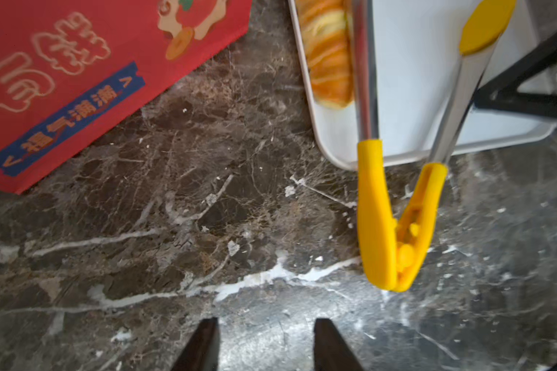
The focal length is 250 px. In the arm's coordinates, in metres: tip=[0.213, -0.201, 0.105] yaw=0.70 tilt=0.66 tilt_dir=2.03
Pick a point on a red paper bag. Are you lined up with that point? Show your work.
Red paper bag: pixel (50, 65)
Where the gripper would land if lowered vertically: (243, 281)
Gap right in the picture ≈ -0.099 m
Gap up in the picture ≈ 0.107 m
Picture right, in the arm's axes = (cos(yaw), sin(yaw)) = (cos(0.70), sin(0.70)) = (0.765, 0.644)
Picture up, in the arm's axes = (-sin(yaw), cos(yaw)) = (-0.644, 0.765)
Move = gap right · picture right + gap up · picture up = -0.099 · (0.765, 0.644) + 0.107 · (-0.644, 0.765) = (-0.145, 0.018) m
Target = tip + move = (0.213, -0.201) + (-0.145, 0.018) = (0.068, -0.183) m
Length of the move = √((-0.145)² + 0.018²) = 0.146 m
Lined up (within 0.02 m)? 0.146 ≥ 0.02, so no
